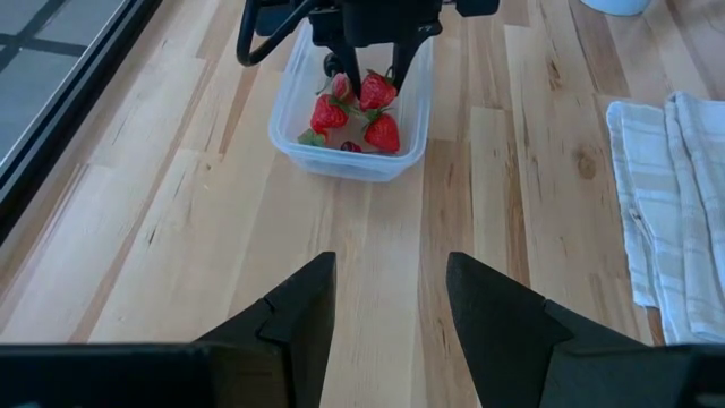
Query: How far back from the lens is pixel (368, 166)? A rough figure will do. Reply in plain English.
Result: It's about 286 millimetres away.
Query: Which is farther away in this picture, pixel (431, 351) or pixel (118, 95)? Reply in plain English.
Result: Pixel (118, 95) is farther.
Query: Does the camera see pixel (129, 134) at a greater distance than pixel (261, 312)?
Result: yes
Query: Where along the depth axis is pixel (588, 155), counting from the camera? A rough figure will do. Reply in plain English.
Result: Roughly 342 millimetres.
